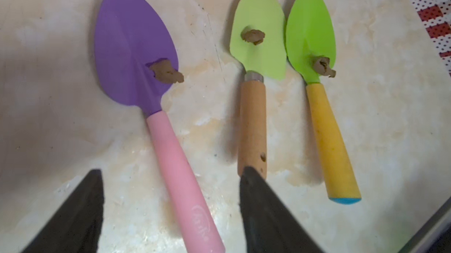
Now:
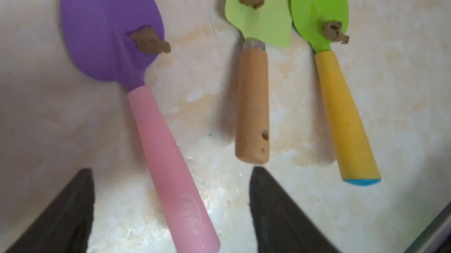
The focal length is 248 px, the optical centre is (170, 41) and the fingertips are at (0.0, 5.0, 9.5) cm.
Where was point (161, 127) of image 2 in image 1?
[175, 146]
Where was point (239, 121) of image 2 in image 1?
[241, 144]
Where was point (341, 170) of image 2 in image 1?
[328, 190]
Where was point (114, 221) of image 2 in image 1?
[133, 229]
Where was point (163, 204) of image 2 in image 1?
[176, 214]
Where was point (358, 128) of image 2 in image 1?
[342, 153]
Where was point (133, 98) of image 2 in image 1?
[152, 121]
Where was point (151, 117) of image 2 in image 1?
[166, 137]
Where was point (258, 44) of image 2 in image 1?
[257, 77]
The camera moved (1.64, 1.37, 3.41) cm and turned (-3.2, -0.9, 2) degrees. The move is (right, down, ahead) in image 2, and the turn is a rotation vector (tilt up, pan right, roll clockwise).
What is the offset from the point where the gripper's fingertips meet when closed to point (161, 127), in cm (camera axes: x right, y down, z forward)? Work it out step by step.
In image 1: (175, 146)
Lens distortion: small
With the camera's turn undone = (175, 146) rotated by (3.2, 0.9, -2) degrees = (182, 130)
Shift in x = 182 - 161 = 21 px
Pixels from centre = 182 - 170 = 12 px
Depth = (focal length * move right - pixels from centre * move ahead) / shift = (248 * 1.64 - 12 * 3.41) / 21 = (406.72 - 40.92) / 21 = 365.8 / 21 = 17.4 cm
Right of the camera ~ -0.7 cm
Down from the camera ~ 5.6 cm
Offset = (right, down, depth) - fingertips = (-0.7, 5.6, 17.4) - (0.0, 5.0, 9.5) = (-0.7, 0.6, 7.9) cm
If I closed now, would that point be between the fingertips? no
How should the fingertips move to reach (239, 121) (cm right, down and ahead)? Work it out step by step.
In image 1: (241, 144)
Lens distortion: small
With the camera's turn undone = (241, 144) rotated by (3.2, 0.9, -2) degrees = (247, 126)
Shift in x = 247 - 239 = 8 px, too small to triangulate
Depth ~ 17.9 cm
Right of the camera ~ 4.9 cm
Down from the camera ~ 5.5 cm
Offset = (right, down, depth) - fingertips = (4.9, 5.5, 17.9) - (0.0, 5.0, 9.5) = (4.9, 0.5, 8.4) cm
If I closed now, would that point be between the fingertips? no
